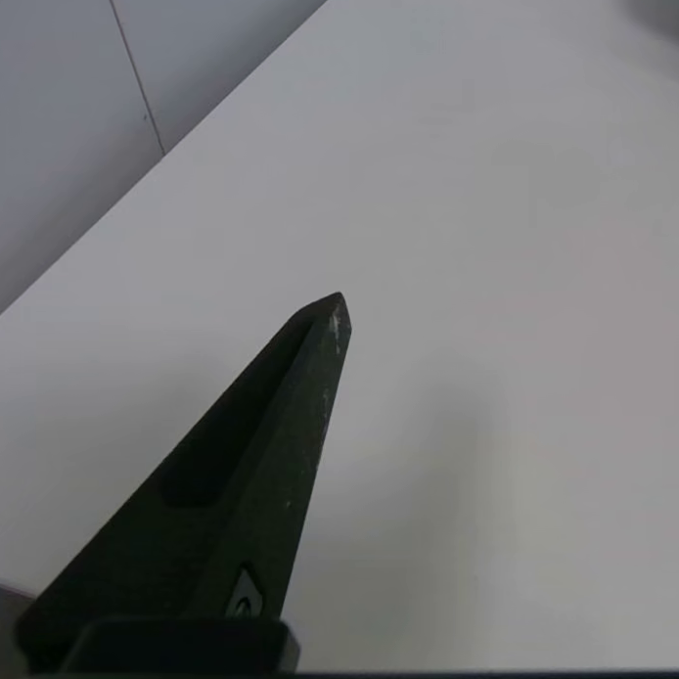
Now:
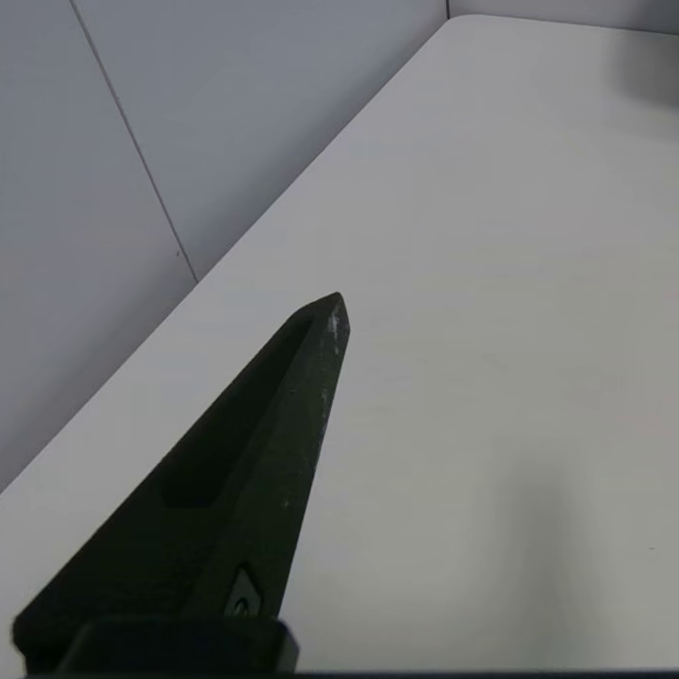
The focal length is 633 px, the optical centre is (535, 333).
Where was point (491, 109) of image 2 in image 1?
[489, 4]
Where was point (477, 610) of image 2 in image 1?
[424, 519]
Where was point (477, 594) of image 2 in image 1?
[426, 505]
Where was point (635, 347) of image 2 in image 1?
[597, 292]
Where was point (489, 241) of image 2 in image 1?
[471, 157]
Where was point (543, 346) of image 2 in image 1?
[511, 278]
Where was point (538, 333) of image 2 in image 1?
[508, 263]
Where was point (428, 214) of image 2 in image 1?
[412, 116]
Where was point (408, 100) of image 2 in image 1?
out of view
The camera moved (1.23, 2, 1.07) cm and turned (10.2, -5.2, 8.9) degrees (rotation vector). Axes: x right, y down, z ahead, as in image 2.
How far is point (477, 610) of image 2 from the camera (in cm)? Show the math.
Same point in image 1: (424, 519)
Lens distortion: small
Without the rotation = (424, 519) rotated by (-10.2, 5.2, -8.9) degrees = (517, 658)
Parallax in y = 658 - 610 = 48 px
Pixels from centre = 658 - 333 = 325 px
Depth = (focal length · move down - pixels from centre · move ahead) / parallax = (633 · 2 - 325 · 1.07) / 48 = (1266 - 347.75) / 48 = 918.25 / 48 = 19.1 cm
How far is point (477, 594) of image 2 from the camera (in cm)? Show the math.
Same point in image 1: (426, 505)
Lens distortion: small
Without the rotation = (426, 505) rotated by (-10.2, 5.2, -8.9) degrees = (517, 642)
Parallax in y = 642 - 594 = 48 px
Pixels from centre = 642 - 333 = 309 px
Depth = (focal length · move down - pixels from centre · move ahead) / parallax = (633 · 2 - 309 · 1.07) / 48 = (1266 - 330.63) / 48 = 935.37 / 48 = 19.5 cm
